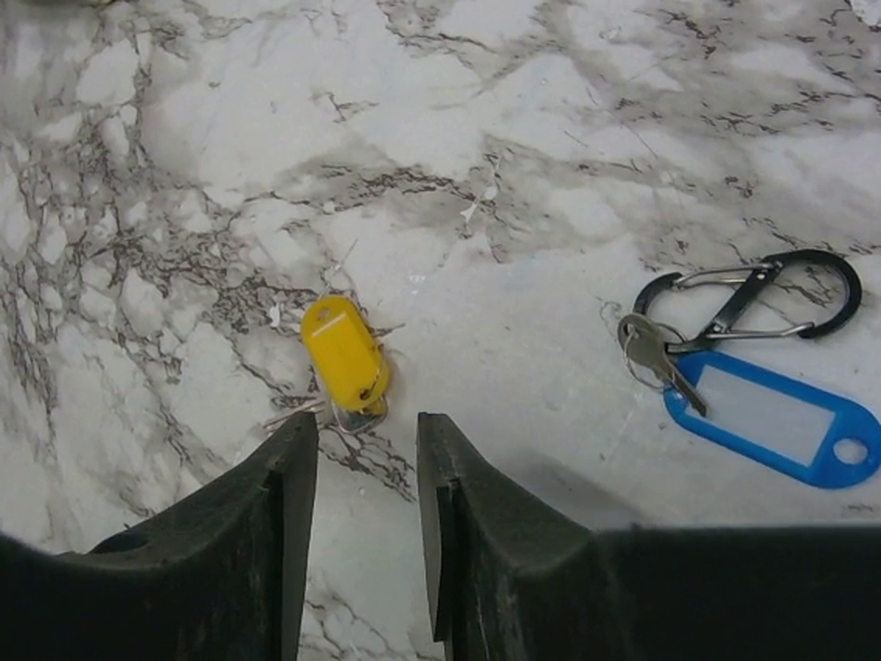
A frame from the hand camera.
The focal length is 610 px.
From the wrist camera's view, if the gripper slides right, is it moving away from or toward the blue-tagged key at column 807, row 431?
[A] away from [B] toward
[B]
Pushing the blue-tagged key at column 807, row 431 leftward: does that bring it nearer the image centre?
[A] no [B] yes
[B]
